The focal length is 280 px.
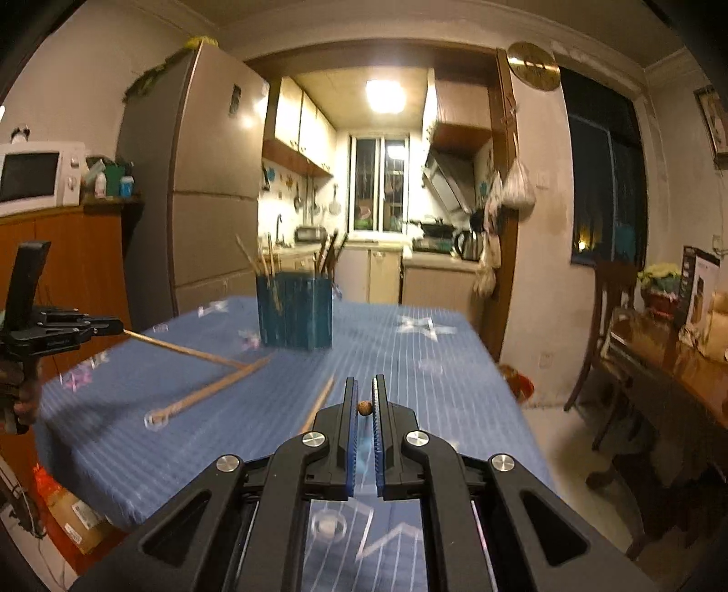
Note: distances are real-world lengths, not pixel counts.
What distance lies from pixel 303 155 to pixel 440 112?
1.404 metres

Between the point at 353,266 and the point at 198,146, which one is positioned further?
the point at 353,266

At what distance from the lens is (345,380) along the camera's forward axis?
410 millimetres

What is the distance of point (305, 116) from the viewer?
2115 mm

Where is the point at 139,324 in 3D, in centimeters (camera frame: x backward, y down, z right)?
(-96.7, 6.5, -101.0)

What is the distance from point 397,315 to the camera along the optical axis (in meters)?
0.739

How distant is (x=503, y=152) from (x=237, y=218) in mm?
1391

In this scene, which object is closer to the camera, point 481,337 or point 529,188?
point 529,188

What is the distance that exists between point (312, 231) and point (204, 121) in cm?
238.5

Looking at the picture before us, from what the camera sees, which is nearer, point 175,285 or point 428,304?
point 175,285

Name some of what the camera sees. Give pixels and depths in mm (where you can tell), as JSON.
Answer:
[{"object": "microwave", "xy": [41, 177]}, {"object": "fridge", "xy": [200, 191], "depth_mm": 879}, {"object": "dark side table", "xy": [673, 363]}, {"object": "chair", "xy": [606, 319]}]

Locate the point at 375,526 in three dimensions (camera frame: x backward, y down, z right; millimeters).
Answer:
(-174, 171, 10)

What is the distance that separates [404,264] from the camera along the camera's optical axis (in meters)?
1.641

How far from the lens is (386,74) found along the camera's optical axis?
1704 mm

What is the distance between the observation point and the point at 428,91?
1757mm

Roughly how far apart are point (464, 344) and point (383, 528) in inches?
17.20

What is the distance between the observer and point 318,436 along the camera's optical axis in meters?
0.076

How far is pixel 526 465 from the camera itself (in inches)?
8.77
